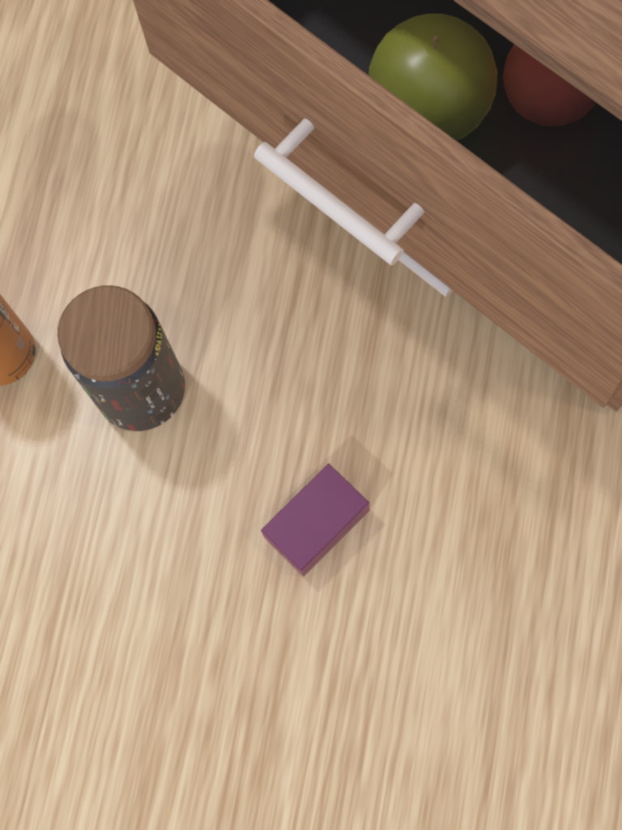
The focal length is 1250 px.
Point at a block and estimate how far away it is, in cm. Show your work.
Location: (316, 519)
Edge pixels: (281, 554), (350, 485)
Span in the image = √((350 - 281)² + (554 - 485)²) = 98 px
Physical span ≈ 6.8 cm
Distance from the camera = focal length × physical span / span in the image = 1250 × 6.8 / 98 = 86.7 cm
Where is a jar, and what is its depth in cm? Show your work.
Location: (121, 357)
Edge pixels: (83, 387), (161, 328)
Span in the image = √((161 - 83)² + (387 - 328)²) = 98 px
Physical span ≈ 6.4 cm
Distance from the camera = focal length × physical span / span in the image = 1250 × 6.4 / 98 = 81.6 cm
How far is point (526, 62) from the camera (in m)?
0.737
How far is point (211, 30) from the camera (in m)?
0.703
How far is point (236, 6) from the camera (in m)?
0.651
